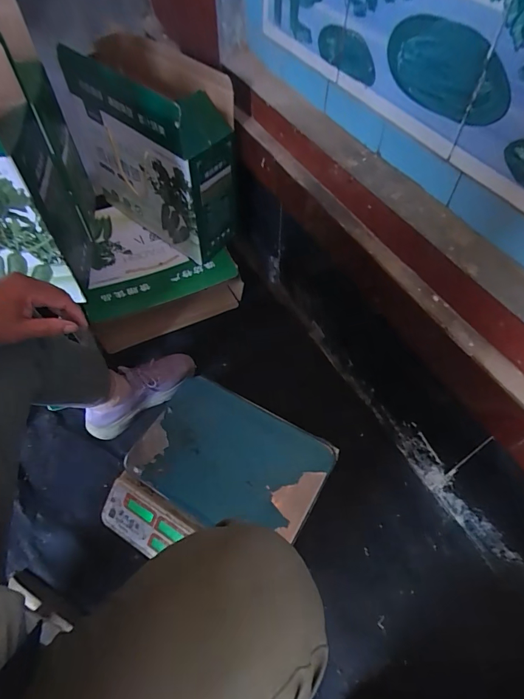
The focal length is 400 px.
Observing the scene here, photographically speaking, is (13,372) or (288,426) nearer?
(13,372)

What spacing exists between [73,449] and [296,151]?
2.267 feet

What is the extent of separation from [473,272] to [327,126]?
1.119 feet

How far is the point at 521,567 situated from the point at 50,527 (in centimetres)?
77.9

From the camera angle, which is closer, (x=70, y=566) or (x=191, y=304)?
(x=70, y=566)

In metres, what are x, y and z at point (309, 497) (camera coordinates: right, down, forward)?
(0.080, 0.248, 0.672)

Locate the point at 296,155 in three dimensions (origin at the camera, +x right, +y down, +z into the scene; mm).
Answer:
(58, -322, 666)

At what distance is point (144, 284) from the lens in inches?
34.41

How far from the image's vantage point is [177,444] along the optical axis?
720 mm

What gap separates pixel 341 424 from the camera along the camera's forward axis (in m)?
0.84

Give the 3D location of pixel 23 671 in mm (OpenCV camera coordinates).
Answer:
(-177, 239, 298)

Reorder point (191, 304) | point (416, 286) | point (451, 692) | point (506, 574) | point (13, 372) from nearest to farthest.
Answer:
1. point (13, 372)
2. point (416, 286)
3. point (451, 692)
4. point (506, 574)
5. point (191, 304)

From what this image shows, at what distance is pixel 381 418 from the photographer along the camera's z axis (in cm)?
83.1

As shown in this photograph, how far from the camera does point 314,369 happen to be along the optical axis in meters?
0.90

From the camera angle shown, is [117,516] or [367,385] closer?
[117,516]

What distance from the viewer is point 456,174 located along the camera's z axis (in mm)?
498

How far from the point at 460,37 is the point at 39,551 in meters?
0.93

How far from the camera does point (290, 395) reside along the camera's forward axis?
883 millimetres

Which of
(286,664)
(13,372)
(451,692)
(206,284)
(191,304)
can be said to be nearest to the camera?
(286,664)

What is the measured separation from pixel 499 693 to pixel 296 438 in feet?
1.51

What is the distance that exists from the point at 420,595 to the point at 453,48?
30.69 inches

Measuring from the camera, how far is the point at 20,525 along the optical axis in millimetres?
708

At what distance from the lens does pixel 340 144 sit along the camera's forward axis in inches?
24.37
